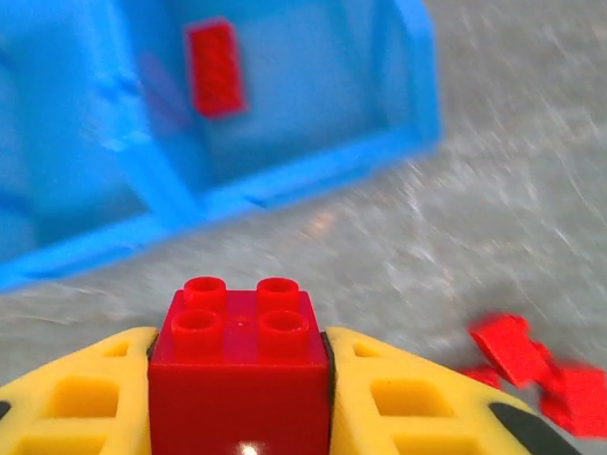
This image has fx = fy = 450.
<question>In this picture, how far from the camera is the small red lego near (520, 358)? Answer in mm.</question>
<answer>It's roughly 231 mm from the lens.</answer>
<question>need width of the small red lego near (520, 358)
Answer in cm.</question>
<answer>Best guess: 2.3 cm.</answer>
